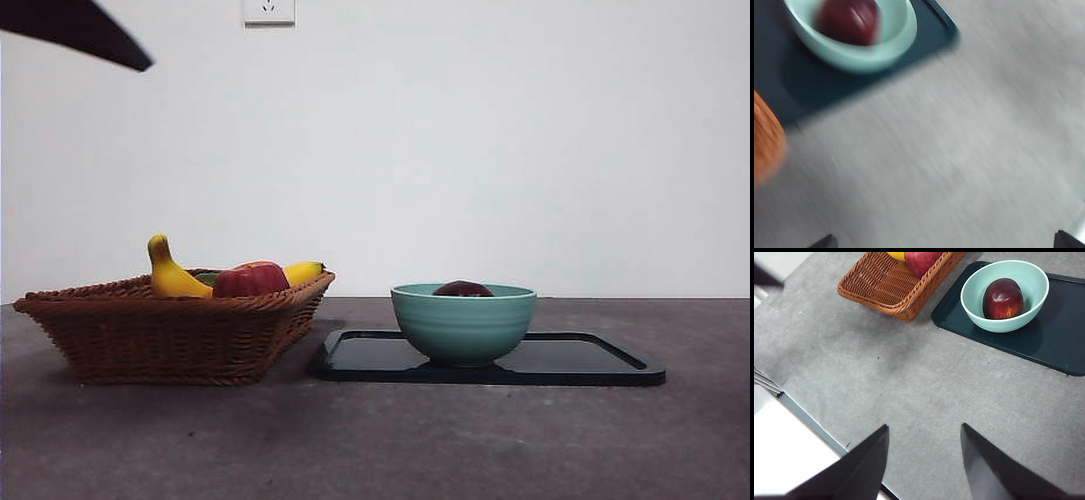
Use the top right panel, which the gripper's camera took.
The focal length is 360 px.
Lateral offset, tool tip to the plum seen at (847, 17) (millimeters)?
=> Left: 97 millimeters.
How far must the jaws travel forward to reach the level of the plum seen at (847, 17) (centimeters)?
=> Approx. 27.0 centimeters.
